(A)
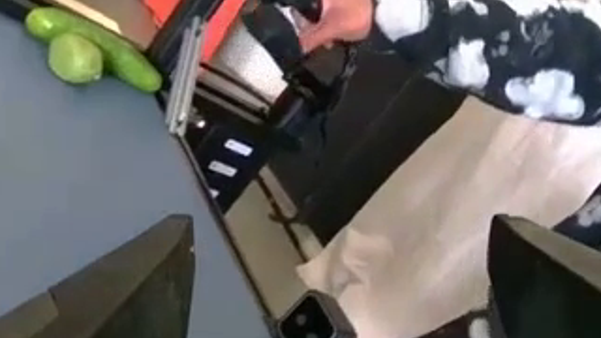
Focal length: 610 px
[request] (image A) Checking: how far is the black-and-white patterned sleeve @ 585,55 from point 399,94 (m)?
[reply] ~2.44m
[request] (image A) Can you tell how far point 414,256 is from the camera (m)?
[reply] ~2.54m
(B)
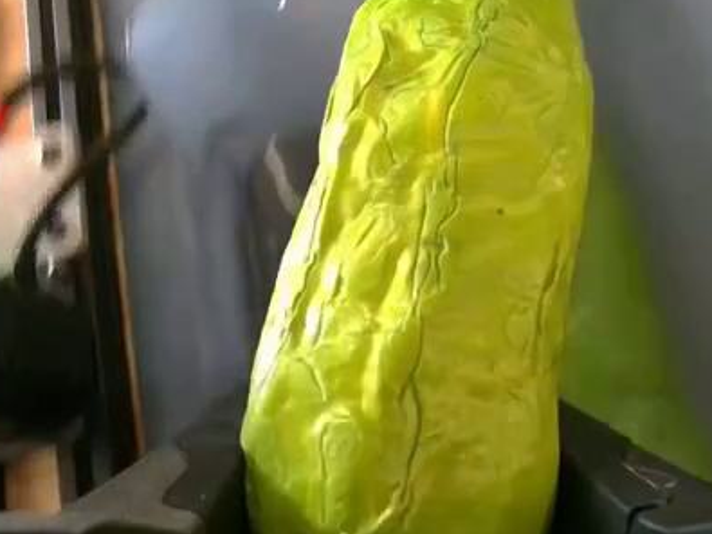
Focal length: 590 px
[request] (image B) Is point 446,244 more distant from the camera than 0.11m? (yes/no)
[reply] no
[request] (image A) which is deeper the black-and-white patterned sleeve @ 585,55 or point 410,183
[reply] point 410,183
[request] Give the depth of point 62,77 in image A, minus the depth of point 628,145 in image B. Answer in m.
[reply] 0.38m
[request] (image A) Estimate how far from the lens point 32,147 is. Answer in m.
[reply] ~0.47m
